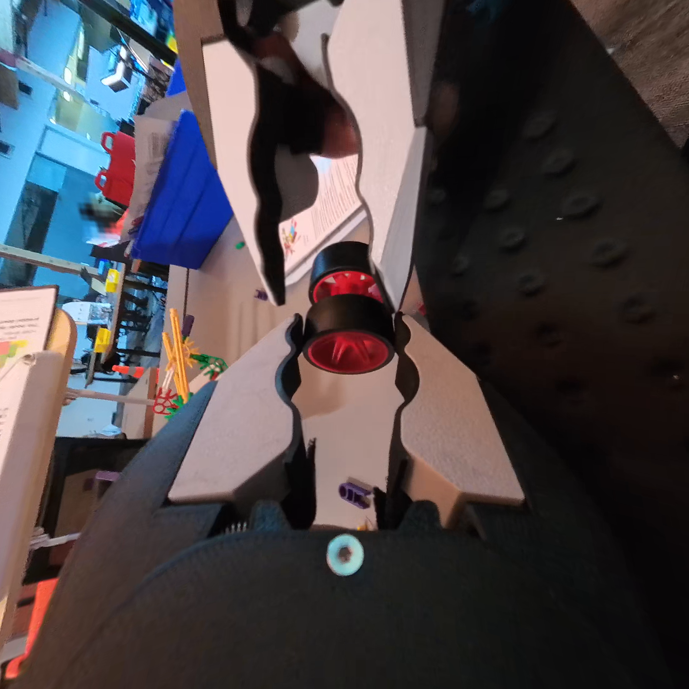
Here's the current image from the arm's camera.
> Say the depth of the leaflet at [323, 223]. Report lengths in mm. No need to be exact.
246 mm
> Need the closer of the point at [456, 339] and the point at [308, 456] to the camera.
the point at [456, 339]
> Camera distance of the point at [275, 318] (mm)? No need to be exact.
309 mm
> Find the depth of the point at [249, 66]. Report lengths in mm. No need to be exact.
109 mm
